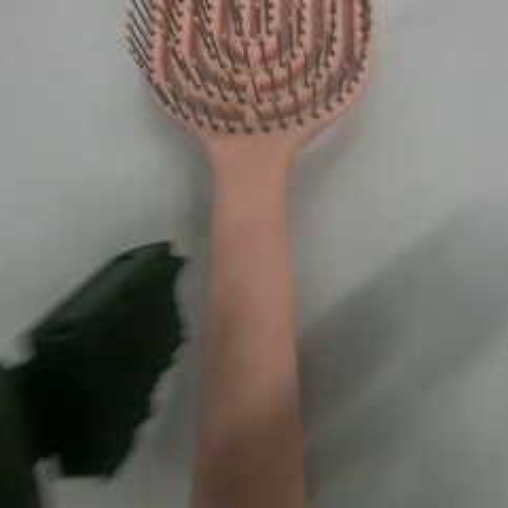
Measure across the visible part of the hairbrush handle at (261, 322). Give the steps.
True size ≈ 1.9 cm
Opposite edges: (206, 322), (293, 322)
Size in pixels = 293 - 206 = 87 px
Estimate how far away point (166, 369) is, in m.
0.091
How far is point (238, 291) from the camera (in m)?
0.102
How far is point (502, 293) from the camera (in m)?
0.145
